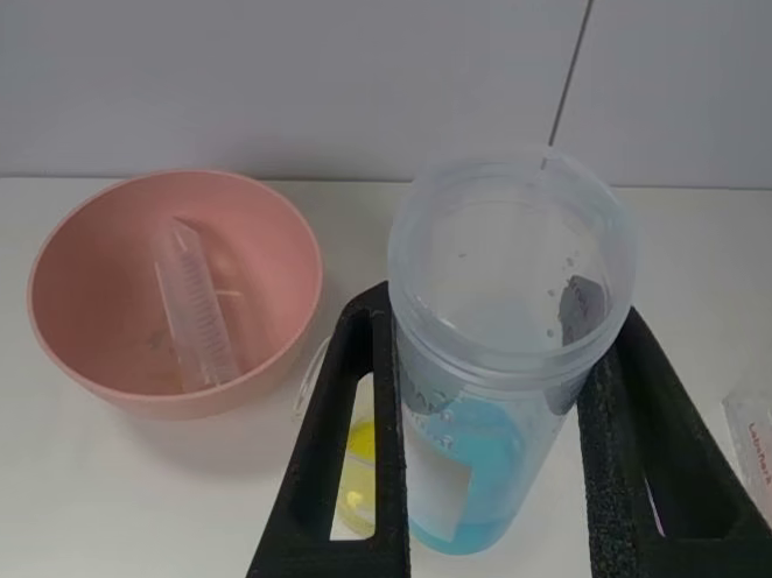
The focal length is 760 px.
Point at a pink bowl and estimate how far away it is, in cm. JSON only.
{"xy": [96, 310], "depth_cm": 43.0}
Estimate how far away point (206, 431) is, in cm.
43.9
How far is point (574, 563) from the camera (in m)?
0.41
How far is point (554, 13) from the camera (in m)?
0.42
